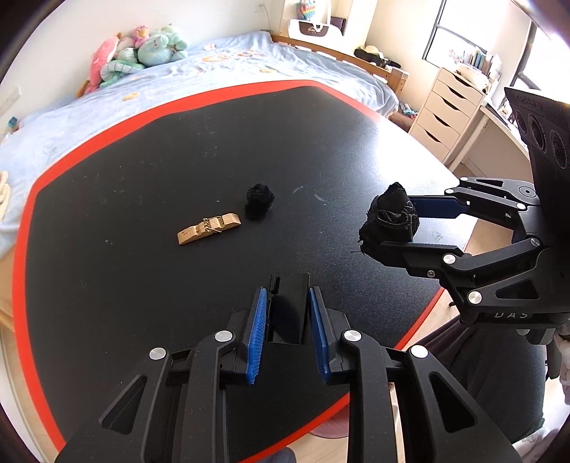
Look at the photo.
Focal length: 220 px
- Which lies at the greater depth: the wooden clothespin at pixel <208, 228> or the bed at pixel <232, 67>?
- the bed
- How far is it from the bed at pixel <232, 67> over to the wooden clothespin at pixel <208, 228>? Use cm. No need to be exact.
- 85 cm
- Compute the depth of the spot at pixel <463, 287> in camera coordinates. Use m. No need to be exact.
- 0.08 m
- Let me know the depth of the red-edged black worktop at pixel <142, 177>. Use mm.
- 216 mm
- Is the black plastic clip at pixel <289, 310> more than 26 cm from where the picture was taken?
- no
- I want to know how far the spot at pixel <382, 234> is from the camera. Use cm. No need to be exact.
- 13 cm
